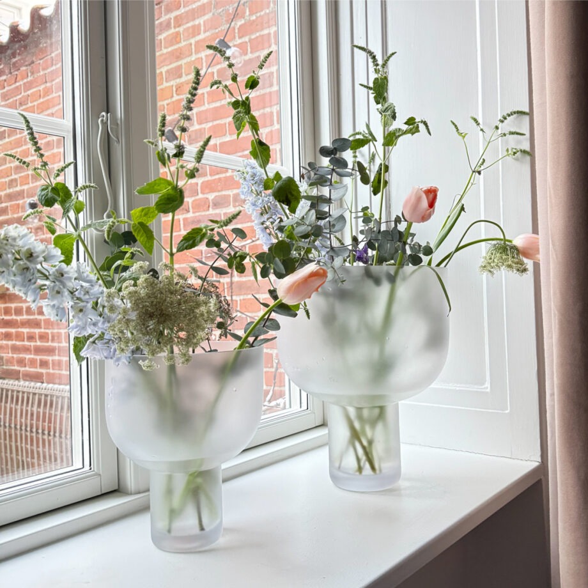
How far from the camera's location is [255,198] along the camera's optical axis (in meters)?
0.94

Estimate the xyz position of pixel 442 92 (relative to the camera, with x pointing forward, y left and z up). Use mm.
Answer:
(1282, -319, 433)

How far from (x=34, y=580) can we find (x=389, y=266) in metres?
0.64

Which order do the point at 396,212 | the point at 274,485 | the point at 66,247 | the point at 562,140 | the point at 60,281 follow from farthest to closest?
1. the point at 396,212
2. the point at 274,485
3. the point at 562,140
4. the point at 66,247
5. the point at 60,281

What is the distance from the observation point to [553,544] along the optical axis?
40.4 inches

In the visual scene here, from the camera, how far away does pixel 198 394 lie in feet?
2.36

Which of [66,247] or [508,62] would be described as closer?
[66,247]

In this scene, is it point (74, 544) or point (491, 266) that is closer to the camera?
point (74, 544)

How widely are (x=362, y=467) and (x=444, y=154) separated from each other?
0.69 m

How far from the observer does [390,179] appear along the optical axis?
1.36 metres

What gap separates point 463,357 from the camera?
1.26 m

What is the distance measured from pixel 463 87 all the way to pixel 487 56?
0.24 ft

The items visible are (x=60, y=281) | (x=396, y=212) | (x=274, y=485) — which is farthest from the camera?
(x=396, y=212)

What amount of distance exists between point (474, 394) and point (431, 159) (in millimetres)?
510

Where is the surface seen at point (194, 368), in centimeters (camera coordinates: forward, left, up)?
(72, 12, -9)

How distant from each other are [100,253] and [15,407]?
260 millimetres

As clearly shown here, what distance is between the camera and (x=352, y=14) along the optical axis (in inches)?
55.9

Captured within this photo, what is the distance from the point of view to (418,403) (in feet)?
4.33

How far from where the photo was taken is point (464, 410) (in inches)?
49.4

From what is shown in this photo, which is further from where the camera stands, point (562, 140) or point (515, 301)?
point (515, 301)

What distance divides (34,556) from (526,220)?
1.01m

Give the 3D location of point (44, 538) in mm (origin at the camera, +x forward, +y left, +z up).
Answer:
(838, 350, -343)

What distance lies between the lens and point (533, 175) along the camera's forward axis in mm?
1174
